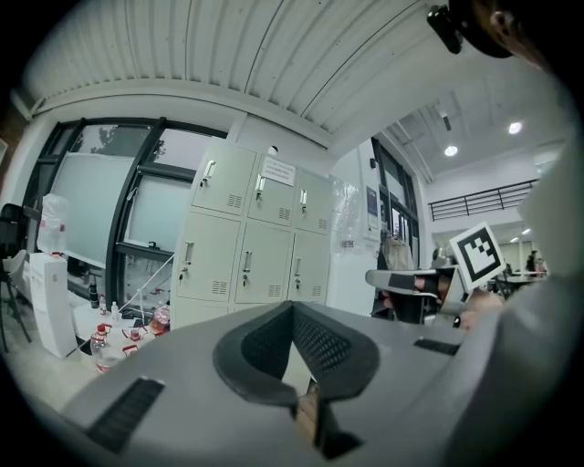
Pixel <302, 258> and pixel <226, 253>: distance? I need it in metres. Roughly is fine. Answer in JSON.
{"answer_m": 0.4}

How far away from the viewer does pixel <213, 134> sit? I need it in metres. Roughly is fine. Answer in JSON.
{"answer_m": 1.4}

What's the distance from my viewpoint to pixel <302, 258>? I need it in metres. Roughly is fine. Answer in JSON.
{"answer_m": 0.8}

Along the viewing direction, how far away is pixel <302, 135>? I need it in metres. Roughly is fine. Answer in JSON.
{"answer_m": 1.6}

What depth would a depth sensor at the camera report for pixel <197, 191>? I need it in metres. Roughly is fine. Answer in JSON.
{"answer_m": 0.6}

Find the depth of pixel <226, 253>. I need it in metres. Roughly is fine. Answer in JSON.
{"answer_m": 0.7}

